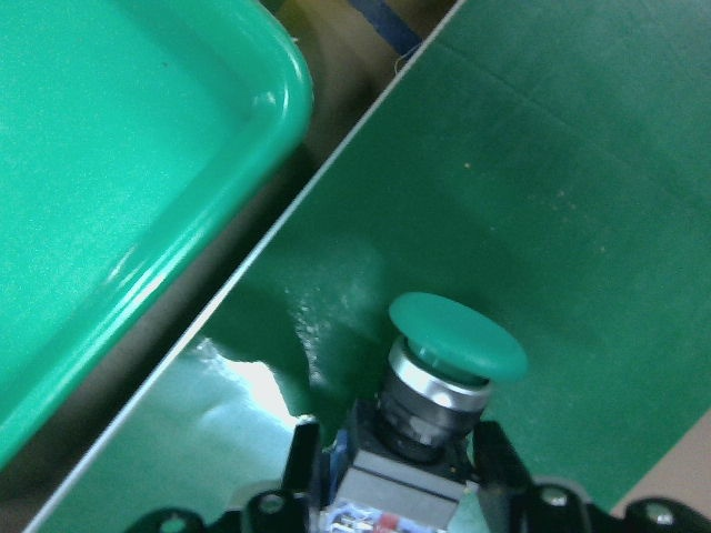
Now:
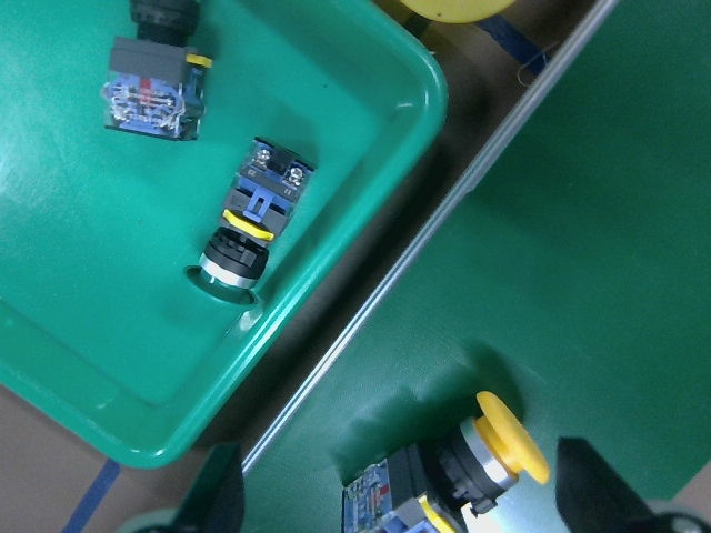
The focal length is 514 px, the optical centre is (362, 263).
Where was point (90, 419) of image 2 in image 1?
out of view
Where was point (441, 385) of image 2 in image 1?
hidden
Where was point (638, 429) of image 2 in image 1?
hidden
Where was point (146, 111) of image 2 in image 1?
out of view
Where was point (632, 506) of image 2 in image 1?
on the gripper
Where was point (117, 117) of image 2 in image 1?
out of view
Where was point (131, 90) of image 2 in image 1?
out of view
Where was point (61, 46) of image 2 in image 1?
out of view
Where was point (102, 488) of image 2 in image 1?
out of view
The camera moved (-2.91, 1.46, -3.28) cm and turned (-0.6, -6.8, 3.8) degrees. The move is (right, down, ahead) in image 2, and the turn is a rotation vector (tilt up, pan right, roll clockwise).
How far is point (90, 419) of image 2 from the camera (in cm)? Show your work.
In image 1: out of view, so can't triangulate
Estimated depth ≈ 26.5 cm
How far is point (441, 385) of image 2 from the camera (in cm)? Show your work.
In image 1: hidden, so can't triangulate
Estimated depth ≈ 21.0 cm
